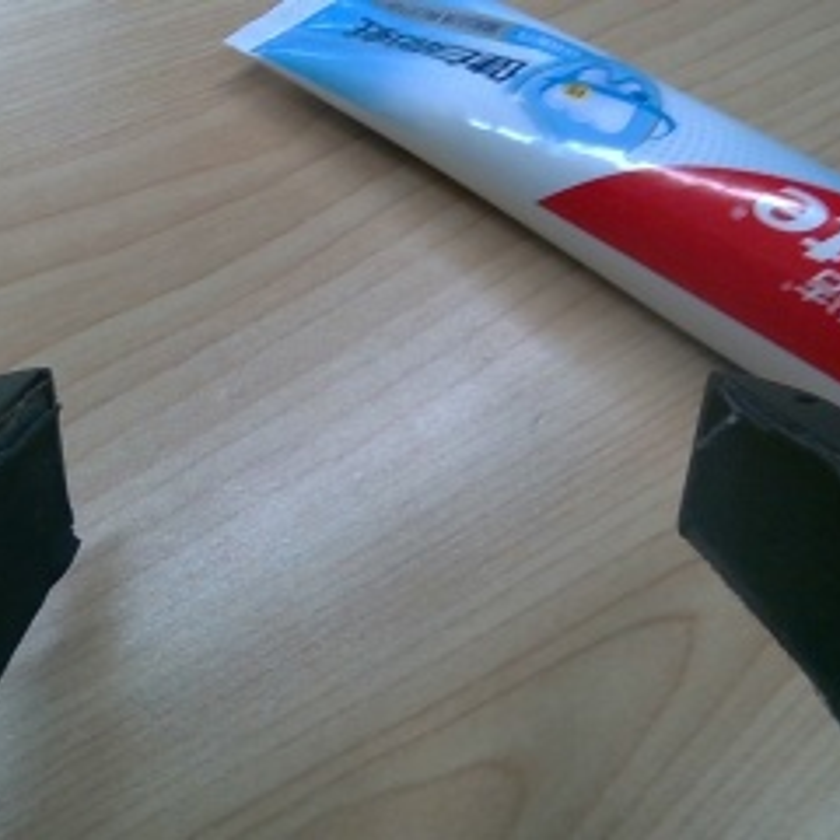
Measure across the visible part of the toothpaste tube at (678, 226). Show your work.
Real size ~ 3.6 cm
Edges: (640, 299), (733, 123)
Size in pixels = sqrt((733 - 640)**2 + (299 - 123)**2) = 199 px
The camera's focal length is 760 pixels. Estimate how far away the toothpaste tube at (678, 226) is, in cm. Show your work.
Depth = focal length * real size / size in pixels = 760 * 3.6 / 199 = 13.7 cm
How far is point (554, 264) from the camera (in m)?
0.161
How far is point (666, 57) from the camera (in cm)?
19.6
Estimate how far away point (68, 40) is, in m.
0.173
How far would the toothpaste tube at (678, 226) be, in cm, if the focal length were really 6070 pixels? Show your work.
Depth = focal length * real size / size in pixels = 6070 * 3.6 / 199 = 109.8 cm
